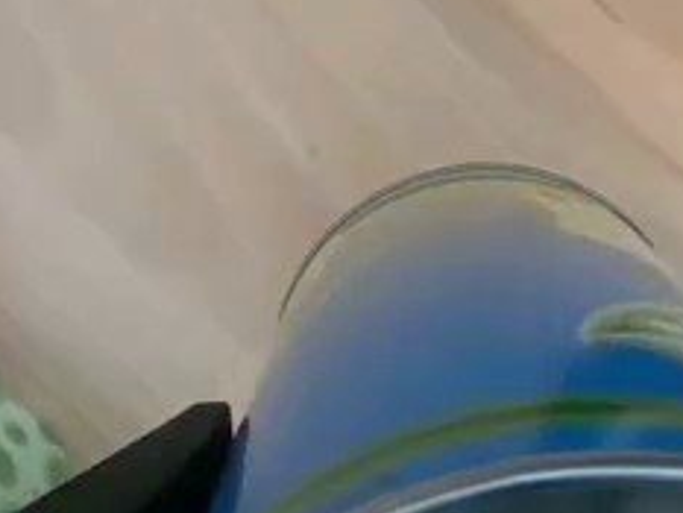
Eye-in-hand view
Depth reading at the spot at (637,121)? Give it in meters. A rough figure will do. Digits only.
0.33

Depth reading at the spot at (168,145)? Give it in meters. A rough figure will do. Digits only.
0.21

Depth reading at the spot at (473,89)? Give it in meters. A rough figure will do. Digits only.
0.20

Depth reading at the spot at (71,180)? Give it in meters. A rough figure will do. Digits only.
0.21

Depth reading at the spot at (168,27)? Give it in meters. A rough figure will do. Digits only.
0.21

